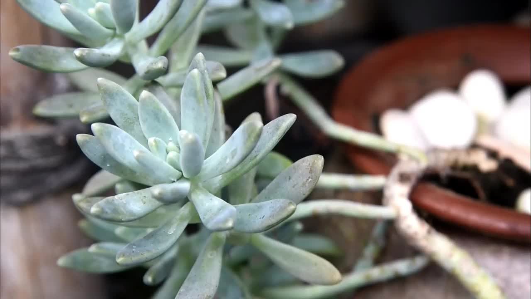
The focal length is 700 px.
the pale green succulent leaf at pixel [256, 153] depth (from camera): 10.2 inches
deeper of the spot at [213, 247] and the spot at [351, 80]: the spot at [351, 80]
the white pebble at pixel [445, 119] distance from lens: 15.1 inches
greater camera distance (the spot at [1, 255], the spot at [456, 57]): the spot at [456, 57]
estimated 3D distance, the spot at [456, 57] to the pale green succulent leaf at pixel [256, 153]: 8.6 inches
